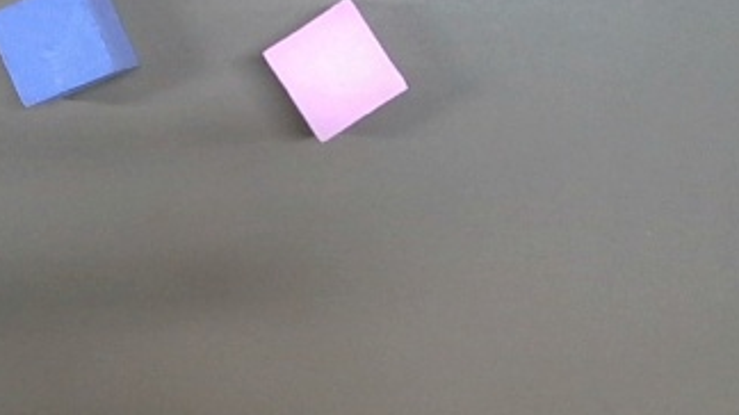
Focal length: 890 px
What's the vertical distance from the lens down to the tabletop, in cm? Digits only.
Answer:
56.7
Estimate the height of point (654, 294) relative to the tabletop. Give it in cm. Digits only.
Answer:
0.0
